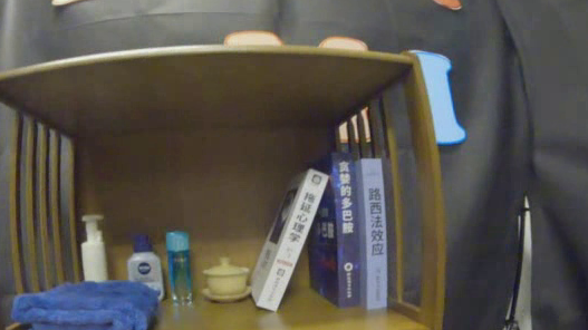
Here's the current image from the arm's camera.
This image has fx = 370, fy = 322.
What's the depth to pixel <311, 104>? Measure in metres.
About 0.616 m from the camera.
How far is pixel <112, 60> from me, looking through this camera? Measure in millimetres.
Roughly 372 mm.
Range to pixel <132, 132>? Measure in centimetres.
I'd say 67.5 cm.
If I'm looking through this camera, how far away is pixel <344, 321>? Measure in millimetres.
Close to 445 mm.
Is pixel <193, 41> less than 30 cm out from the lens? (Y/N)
N
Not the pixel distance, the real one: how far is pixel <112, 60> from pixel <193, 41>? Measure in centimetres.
roughly 50.2 cm
